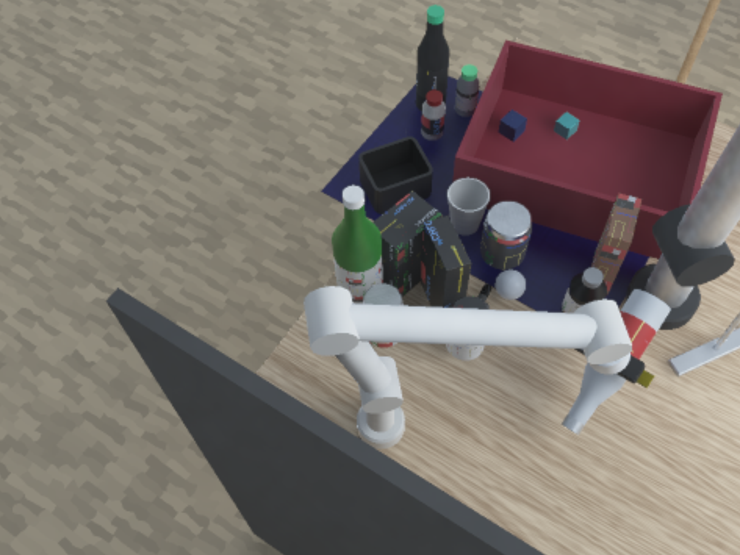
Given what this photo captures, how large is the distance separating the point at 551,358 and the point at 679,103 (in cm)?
55.1

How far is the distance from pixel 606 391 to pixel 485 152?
1.816 ft

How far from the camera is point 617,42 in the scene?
2.545 metres

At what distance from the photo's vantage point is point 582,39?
2556 mm

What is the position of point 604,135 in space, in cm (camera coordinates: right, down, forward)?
(45.0, -27.3, 156.1)

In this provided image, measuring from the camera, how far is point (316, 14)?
264.9cm

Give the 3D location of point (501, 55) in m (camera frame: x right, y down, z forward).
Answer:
(0.245, -0.414, 1.514)

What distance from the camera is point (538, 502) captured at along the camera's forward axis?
121.3cm

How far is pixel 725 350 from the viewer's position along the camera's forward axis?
131.7cm

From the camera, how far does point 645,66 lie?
249.1cm

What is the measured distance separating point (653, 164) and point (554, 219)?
0.804ft

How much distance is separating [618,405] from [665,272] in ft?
0.726

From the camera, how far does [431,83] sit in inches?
60.32

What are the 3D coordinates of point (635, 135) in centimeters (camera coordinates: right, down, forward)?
(50.9, -27.2, 155.9)

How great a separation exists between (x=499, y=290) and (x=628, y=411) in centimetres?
28.0

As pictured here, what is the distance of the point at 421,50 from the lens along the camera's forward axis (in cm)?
148.5

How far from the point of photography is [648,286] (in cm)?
133.6
